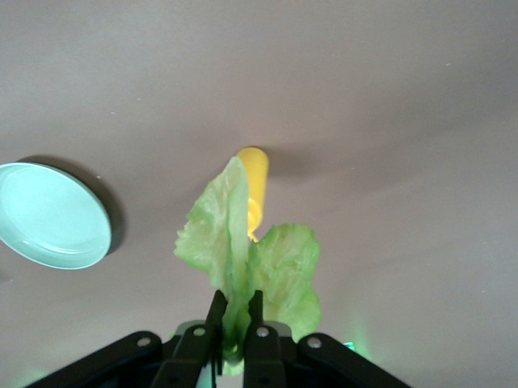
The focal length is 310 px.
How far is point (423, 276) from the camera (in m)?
0.513
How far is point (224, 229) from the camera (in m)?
0.149
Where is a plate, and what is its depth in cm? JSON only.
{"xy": [54, 221], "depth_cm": 50.3}
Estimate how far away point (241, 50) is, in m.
0.359
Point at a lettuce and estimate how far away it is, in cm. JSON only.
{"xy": [276, 266], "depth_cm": 15.4}
